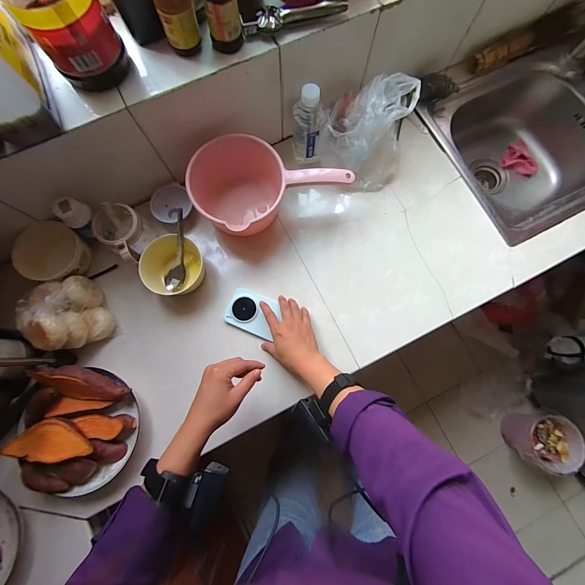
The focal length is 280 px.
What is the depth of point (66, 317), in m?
0.43
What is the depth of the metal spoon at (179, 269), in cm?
50.9
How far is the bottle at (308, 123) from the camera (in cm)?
52.9
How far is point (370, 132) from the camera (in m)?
0.47
